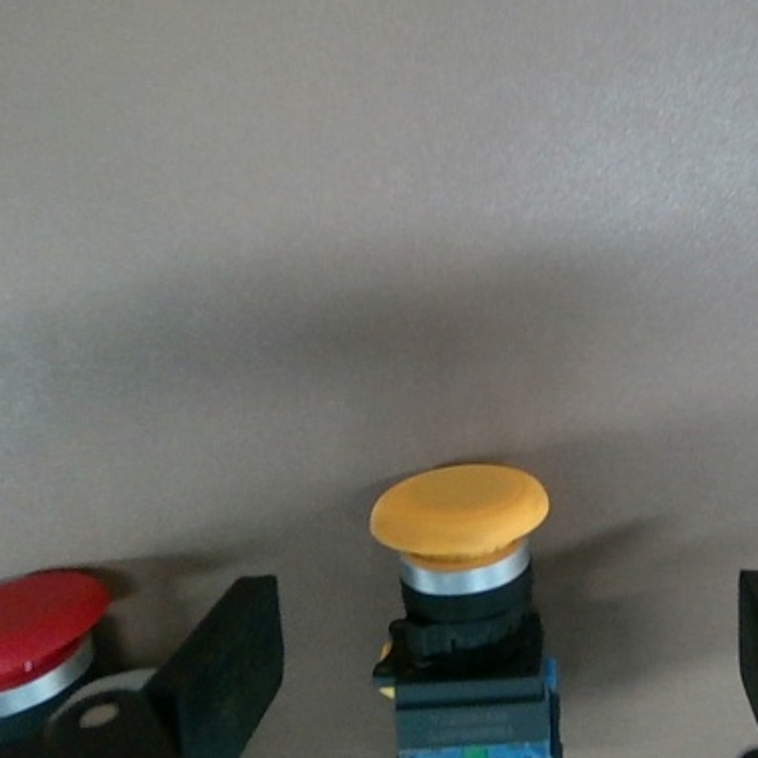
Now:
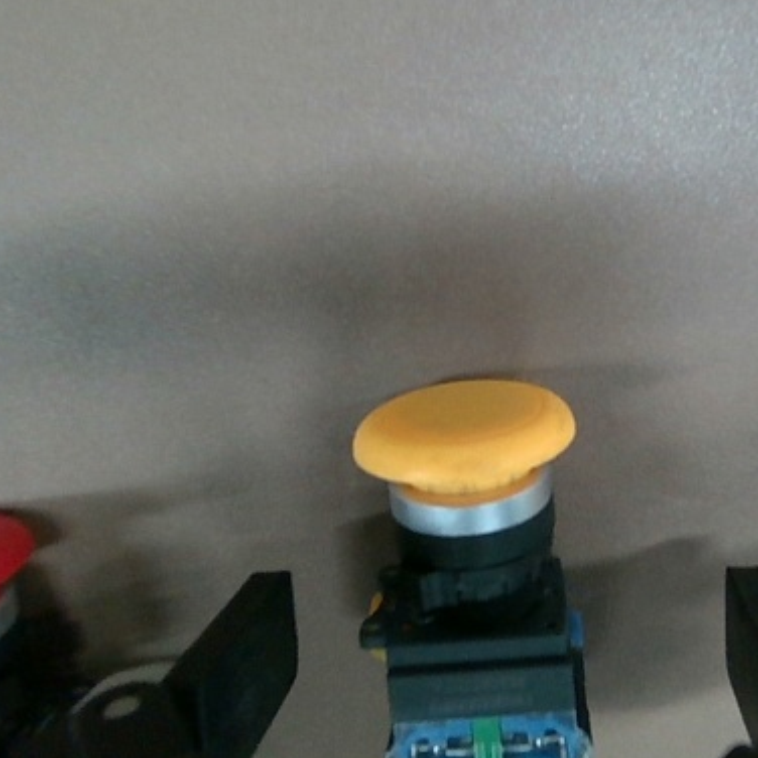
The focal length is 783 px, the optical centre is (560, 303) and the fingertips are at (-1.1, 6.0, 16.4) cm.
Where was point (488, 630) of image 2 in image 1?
[477, 672]
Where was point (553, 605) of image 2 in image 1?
[531, 653]
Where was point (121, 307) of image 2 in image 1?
[180, 380]
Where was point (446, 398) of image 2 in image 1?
[445, 481]
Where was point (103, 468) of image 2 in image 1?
[164, 533]
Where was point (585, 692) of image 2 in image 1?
[559, 728]
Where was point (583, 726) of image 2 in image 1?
[555, 755]
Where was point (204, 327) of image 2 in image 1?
[251, 396]
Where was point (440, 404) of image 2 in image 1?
[440, 486]
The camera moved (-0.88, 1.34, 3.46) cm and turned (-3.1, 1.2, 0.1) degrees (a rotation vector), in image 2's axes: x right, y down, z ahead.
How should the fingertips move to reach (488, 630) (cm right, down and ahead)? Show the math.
In image 1: (477, 672)
Lens distortion: small
With the camera's turn undone = (477, 672) rotated by (3.1, -1.2, -0.1) degrees = (463, 622)
Disparity in x = 463 − 488 = -25 px
Pixels from centre = 463 − 560 = -97 px
Depth = (focal length × move right − pixels from centre × move ahead) ÷ disparity = (783 × (-0.88) − (-97) × 3.46) ÷ (-25) = (-689.04 − (-335.62)) ÷ (-25) = -353.42 ÷ (-25) = 14.1 cm
Right of the camera = (x − centre x) × depth ÷ focal length = (488 − 560) × 14.1 ÷ 783 = -1.3 cm
Down from the camera = (y − centre y) × depth ÷ focal length = (630 − 303) × 14.1 ÷ 783 = 5.9 cm
Offset = (right, down, depth) − fingertips = (-1.3, 5.9, 14.1) − (-1.1, 6.0, 16.4) = (-0.2, -0.1, -2.3) cm
Is that point where the fingertips would close? yes
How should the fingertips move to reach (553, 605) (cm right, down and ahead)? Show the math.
In image 1: (531, 653)
Lens distortion: small
With the camera's turn undone = (531, 653) rotated by (3.1, -1.2, -0.1) degrees = (516, 604)
Disparity in x = 516 − 553 = -37 px
Pixels from centre = 516 − 560 = -44 px
Depth = (focal length × move right − pixels from centre × move ahead) ÷ disparity = (783 × (-0.88) − (-44) × 3.46) ÷ (-37) = (-689.04 − (-152.24)) ÷ (-37) = -536.8 ÷ (-37) = 14.5 cm
Right of the camera = (x − centre x) × depth ÷ focal length = (553 − 560) × 14.5 ÷ 783 = -0.1 cm
Down from the camera = (y − centre y) × depth ÷ focal length = (605 − 303) × 14.5 ÷ 783 = 5.6 cm
Offset = (right, down, depth) − fingertips = (-0.1, 5.6, 14.5) − (-1.1, 6.0, 16.4) = (1.0, -0.4, -1.9) cm
Is that point where the fingertips would close? yes
